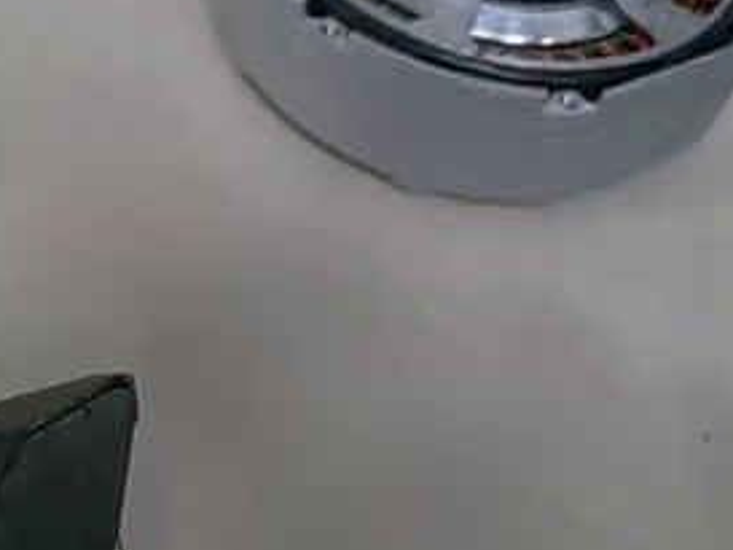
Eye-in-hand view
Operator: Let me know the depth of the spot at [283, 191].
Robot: 16.1 cm
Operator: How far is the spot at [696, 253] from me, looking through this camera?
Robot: 16.9 cm
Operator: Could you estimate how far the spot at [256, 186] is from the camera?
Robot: 16.1 cm
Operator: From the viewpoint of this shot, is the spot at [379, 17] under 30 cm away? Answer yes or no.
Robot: yes
